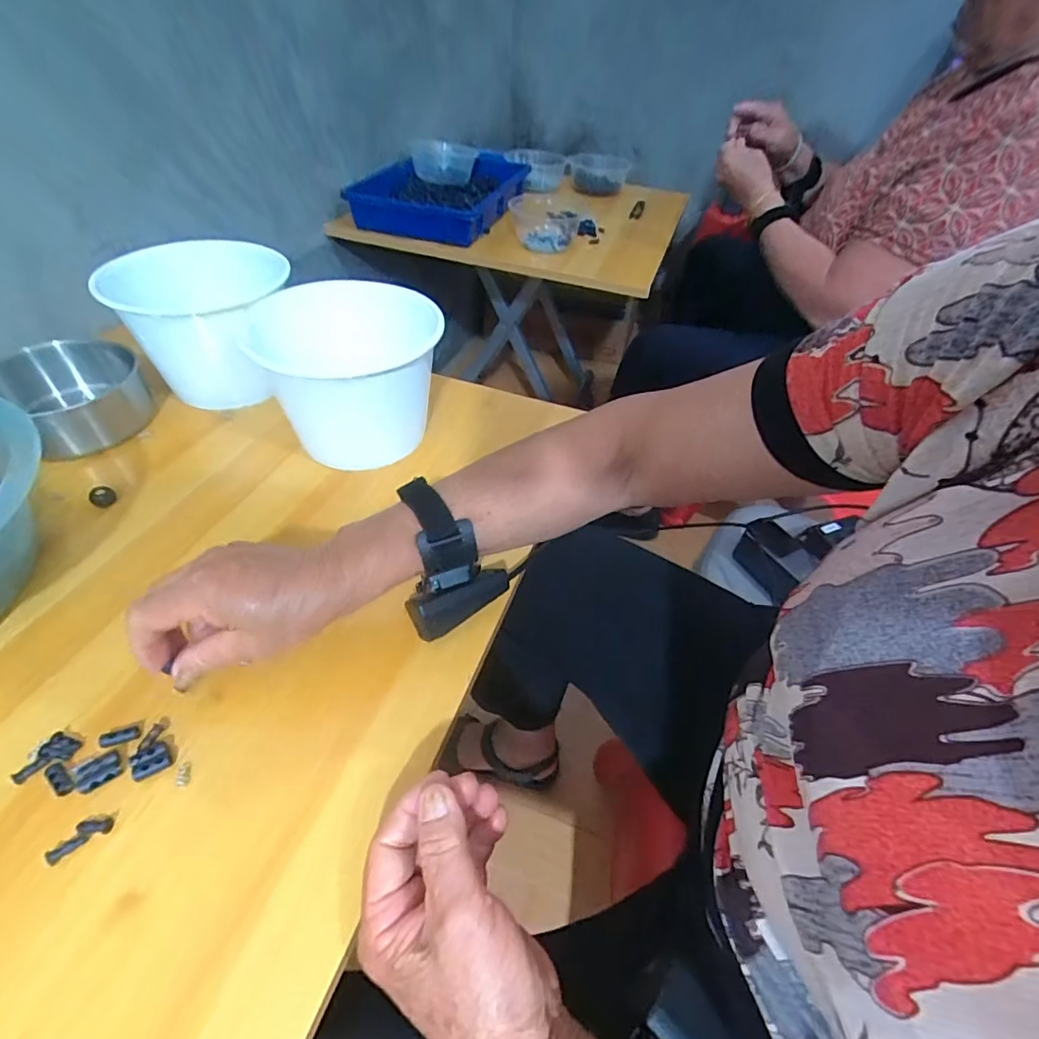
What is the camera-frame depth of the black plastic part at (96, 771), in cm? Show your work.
Opposite edges: (75, 785), (122, 757)
Actual size parallel to the image plane ≈ 3.0 cm
Size in the image = sqrt((122 - 75)^2 + (785 - 757)^2) = 55 px
Focal length ≈ 520 px
Depth = focal length * actual size / size in the image = 520 * 3.0 / 55 = 28.4 cm
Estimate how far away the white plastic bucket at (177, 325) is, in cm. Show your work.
Opposite edges: (87, 280), (287, 280)
Actual size parallel to the image plane ≈ 19.9 cm
Size in the image = 287 - 87 = 200 px
Depth = focal length * actual size / size in the image = 520 * 19.9 / 200 = 51.7 cm
